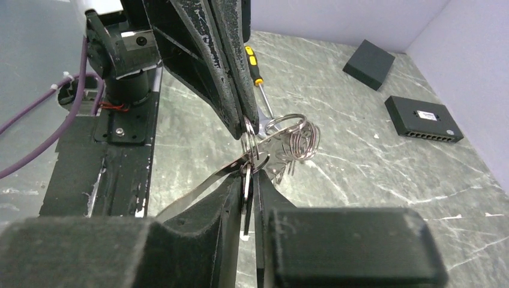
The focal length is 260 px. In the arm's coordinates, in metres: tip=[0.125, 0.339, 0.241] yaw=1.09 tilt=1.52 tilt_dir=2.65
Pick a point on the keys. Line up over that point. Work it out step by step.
Keys: at (264, 158)
Going straight down, the gripper lands at: (249, 175)
Gap right in the image ≈ 0.004 m
Gap up in the image ≈ 0.001 m
Image right, in the arm's axes = (cos(yaw), sin(yaw)) = (cos(1.09), sin(1.09)) = (0.462, 0.887)
Image up, in the arm's axes = (-sin(yaw), cos(yaw)) = (-0.887, 0.462)
Move = gap right * image right + gap up * image up = 0.004 * (0.462, 0.887) + 0.001 * (-0.887, 0.462) = (0.001, 0.004) m
Goal = tip + move = (0.125, 0.339) + (0.001, 0.004) = (0.126, 0.343) m
Distance to move = sqrt(0.001^2 + 0.004^2) = 0.004 m
Lined up to begin with (within 0.02 m)? 0.004 < 0.02, so yes
